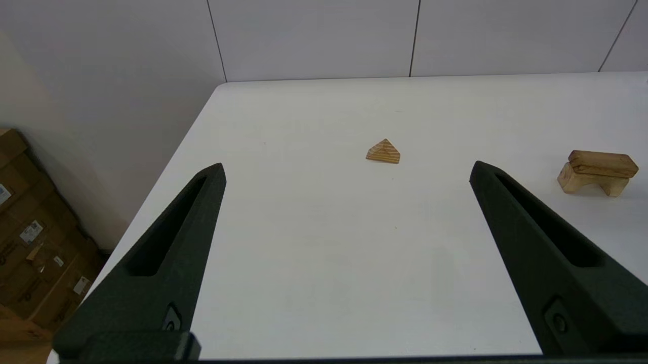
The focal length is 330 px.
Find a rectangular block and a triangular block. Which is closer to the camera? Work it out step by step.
Rectangular block: at (602, 164), depth: about 38.8 cm
Triangular block: at (384, 152), depth: about 48.0 cm
Compare the depths: 38.8 < 48.0
Closer to the camera: rectangular block
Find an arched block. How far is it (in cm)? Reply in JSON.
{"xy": [575, 181], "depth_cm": 40.3}
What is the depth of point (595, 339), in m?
0.065
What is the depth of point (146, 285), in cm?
6.7
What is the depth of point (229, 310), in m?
0.309
